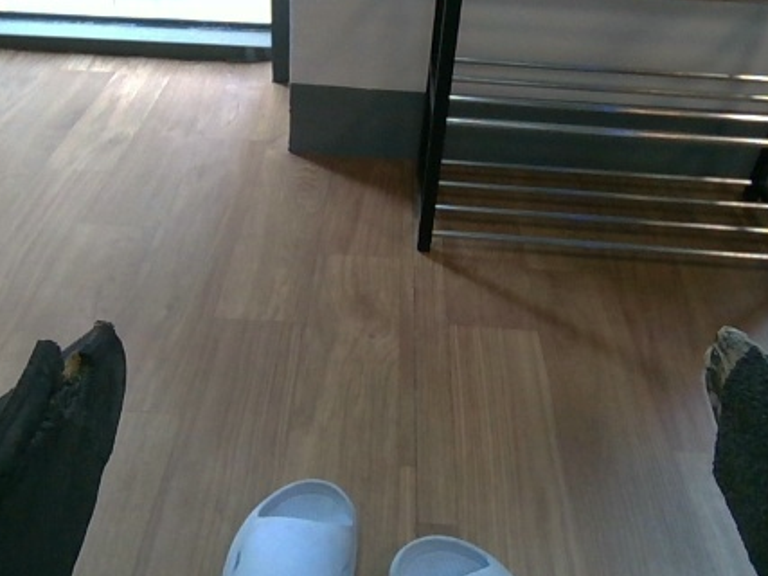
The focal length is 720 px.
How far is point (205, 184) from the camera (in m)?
1.016
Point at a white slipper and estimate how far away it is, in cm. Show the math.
Pixel: (292, 560)
Edges: (231, 549), (355, 549)
Span in the image = 355 - 231 = 124 px
True span ~ 9.3 cm
Depth = focal length * true span / span in the image = 720 * 9.3 / 124 = 54.0 cm
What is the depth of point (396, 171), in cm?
105.2
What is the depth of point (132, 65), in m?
1.364
